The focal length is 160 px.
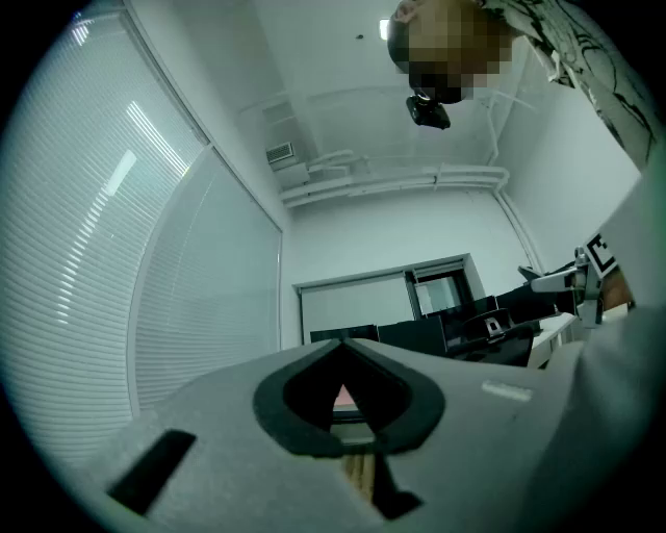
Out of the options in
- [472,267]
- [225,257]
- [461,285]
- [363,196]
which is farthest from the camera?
[363,196]

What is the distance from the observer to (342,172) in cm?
172.6

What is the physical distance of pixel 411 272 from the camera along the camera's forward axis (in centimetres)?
179.3

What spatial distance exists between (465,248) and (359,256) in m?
1.302

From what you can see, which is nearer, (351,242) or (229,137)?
(229,137)

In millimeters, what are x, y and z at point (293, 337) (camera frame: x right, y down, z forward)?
(-448, 785, 1575)

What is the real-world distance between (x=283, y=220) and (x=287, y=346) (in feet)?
4.695

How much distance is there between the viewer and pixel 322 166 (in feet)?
5.667

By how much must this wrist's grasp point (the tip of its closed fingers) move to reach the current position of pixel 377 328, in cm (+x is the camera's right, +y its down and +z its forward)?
(34.7, 48.8, 115.5)

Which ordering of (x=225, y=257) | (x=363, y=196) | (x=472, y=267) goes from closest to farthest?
(x=225, y=257) < (x=472, y=267) < (x=363, y=196)

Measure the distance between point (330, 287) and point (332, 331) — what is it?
1.967 feet

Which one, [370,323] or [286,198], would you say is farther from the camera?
[286,198]

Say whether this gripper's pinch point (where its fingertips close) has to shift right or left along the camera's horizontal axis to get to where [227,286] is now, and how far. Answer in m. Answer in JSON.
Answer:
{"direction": "left", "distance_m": 0.698}

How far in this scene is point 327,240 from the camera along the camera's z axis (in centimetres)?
193.3

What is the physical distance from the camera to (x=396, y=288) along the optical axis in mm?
1697

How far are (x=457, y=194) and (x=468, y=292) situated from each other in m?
1.434

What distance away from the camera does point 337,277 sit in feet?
5.670

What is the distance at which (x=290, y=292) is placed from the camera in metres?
1.738

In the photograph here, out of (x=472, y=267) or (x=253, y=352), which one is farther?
(x=472, y=267)

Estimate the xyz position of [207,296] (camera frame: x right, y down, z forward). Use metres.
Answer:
(-0.705, 0.171, 0.718)

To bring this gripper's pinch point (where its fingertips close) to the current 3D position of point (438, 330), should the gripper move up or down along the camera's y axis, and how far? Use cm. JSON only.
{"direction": "down", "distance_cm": 34.3}

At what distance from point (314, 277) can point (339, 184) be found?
3.685 feet

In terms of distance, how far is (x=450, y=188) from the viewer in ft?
6.372

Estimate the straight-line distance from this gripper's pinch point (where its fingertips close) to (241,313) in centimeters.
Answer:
111.1

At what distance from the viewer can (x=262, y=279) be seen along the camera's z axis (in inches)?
50.70

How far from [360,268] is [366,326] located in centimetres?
64.9

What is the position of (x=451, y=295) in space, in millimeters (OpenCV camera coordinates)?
(1534, 400, 1799)
